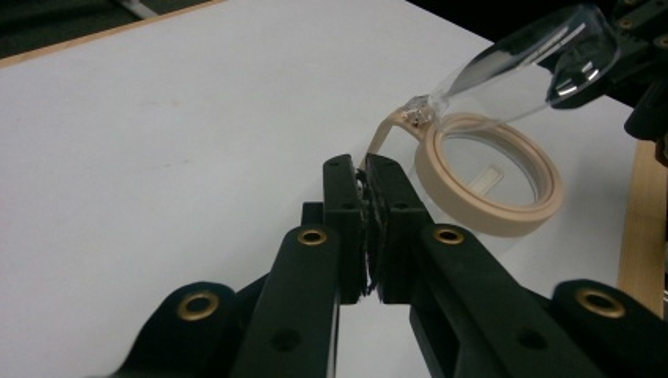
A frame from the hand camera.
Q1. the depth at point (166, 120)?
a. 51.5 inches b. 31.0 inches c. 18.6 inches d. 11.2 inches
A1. d. 11.2 inches

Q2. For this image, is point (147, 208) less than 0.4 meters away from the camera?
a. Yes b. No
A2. a. Yes

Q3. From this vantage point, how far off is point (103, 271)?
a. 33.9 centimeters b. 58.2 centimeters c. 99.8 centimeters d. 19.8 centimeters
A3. d. 19.8 centimeters

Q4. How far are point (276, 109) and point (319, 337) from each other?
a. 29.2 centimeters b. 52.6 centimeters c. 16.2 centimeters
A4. a. 29.2 centimeters

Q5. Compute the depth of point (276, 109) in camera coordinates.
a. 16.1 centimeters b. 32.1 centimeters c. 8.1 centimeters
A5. b. 32.1 centimeters

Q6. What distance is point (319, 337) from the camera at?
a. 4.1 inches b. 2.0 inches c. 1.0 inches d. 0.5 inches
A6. b. 2.0 inches

